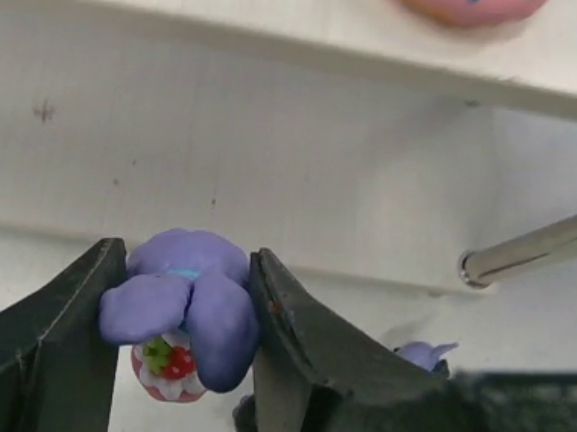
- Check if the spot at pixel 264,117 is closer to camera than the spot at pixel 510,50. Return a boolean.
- False
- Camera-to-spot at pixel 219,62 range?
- 48.5 cm.
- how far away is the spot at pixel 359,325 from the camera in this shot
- 52.3 cm.
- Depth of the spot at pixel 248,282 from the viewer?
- 13.2 cm.
